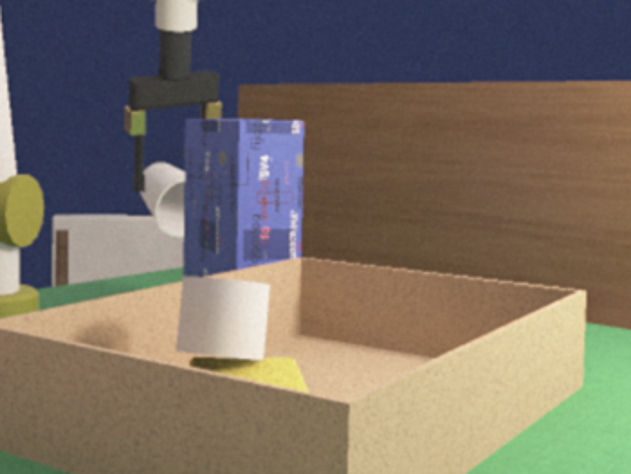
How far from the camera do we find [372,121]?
4.119 feet

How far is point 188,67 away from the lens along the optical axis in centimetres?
124.3

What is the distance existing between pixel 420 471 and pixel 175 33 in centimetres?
81.3

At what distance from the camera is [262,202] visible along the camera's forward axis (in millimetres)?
894

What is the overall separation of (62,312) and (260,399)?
0.715 ft

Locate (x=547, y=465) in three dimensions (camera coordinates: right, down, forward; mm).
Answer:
(137, 136, 609)

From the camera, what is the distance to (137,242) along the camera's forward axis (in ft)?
6.820

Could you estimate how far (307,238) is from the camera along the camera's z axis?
1.333 meters

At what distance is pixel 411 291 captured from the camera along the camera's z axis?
853 mm

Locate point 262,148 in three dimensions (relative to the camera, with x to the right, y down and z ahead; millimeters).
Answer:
(-49, -81, 887)

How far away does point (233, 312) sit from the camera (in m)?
0.628

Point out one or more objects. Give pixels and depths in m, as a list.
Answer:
- cylinder (222, 318): 0.626 m
- box (240, 193): 0.883 m

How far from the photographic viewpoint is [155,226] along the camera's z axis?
2.081 m
